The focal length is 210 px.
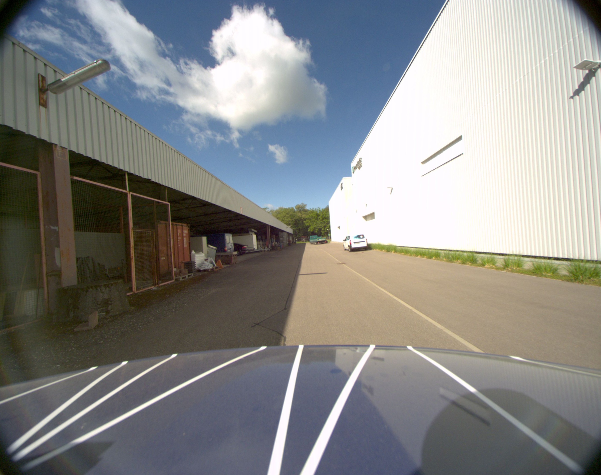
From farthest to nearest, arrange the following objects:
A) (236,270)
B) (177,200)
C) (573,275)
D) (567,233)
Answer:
(177,200)
(236,270)
(567,233)
(573,275)

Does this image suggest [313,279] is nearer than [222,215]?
Yes

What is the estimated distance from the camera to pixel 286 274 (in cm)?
1022

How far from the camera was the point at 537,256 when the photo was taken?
8176mm

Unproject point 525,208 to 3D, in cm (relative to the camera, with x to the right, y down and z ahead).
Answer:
(900, -127, 849)

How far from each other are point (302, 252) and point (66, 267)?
21643mm

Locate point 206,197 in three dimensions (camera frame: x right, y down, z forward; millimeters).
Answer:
(-5263, -2312, 11660)

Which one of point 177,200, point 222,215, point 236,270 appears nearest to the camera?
point 236,270

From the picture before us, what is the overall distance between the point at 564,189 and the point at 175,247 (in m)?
15.4

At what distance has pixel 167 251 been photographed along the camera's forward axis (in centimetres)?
932

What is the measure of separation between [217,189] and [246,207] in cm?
595

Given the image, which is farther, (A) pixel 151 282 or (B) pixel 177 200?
(B) pixel 177 200

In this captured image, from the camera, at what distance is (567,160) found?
7034mm

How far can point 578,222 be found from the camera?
6.87 m

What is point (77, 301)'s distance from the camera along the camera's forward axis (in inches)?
169

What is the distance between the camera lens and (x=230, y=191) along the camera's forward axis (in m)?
15.5

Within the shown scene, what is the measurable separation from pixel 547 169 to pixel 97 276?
1493cm

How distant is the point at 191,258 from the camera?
1132 cm

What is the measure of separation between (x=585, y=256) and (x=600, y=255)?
1.16 ft

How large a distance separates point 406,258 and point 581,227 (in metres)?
7.23

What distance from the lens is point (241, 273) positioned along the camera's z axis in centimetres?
1107

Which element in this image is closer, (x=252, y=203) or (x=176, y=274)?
(x=176, y=274)

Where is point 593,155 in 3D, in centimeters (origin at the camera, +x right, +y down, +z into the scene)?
(884, -255, 639)
